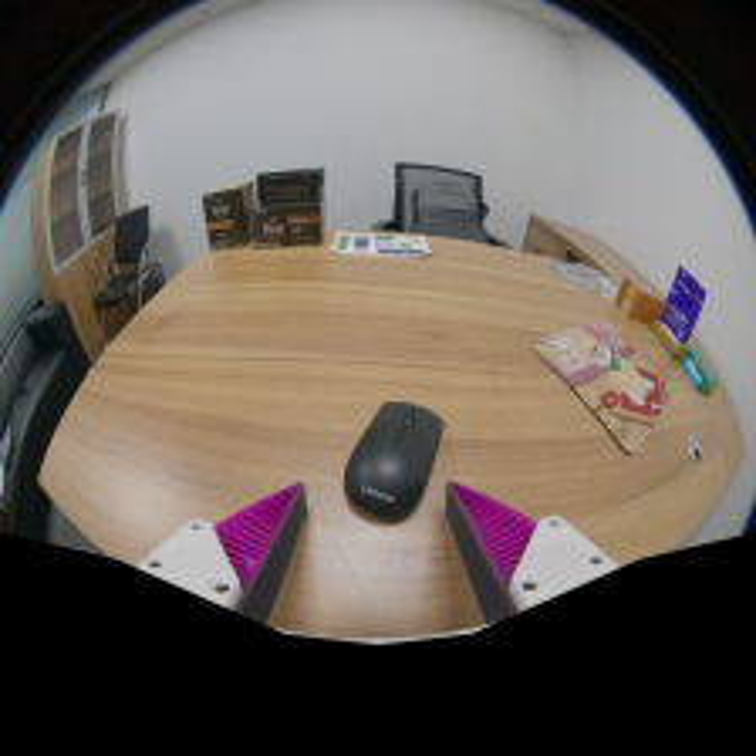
The dark mouse is roughly 5 centimeters across.
The distance between the lens and the dark mouse is 20 centimeters.
